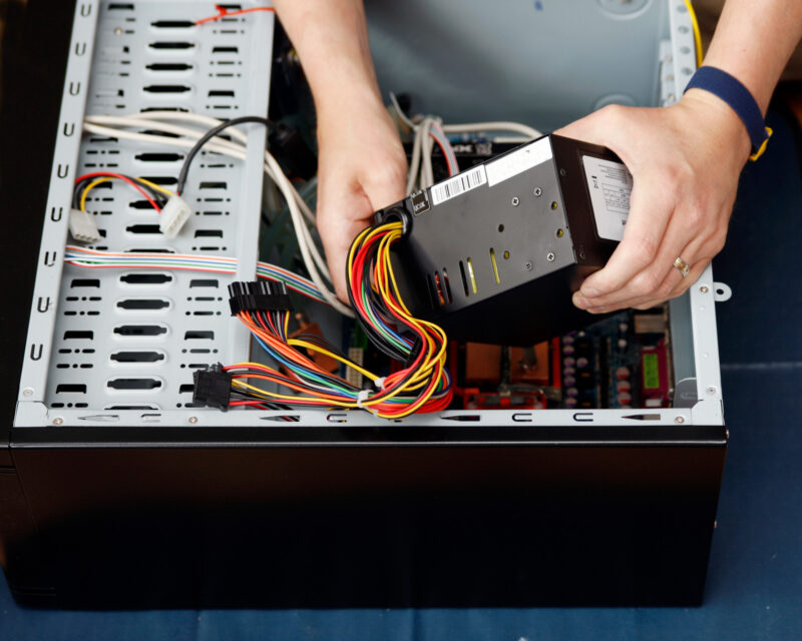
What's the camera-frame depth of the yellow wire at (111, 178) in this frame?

92.7 centimeters

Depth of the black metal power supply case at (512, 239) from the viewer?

79.6 centimeters

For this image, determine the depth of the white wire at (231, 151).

92.9 centimeters

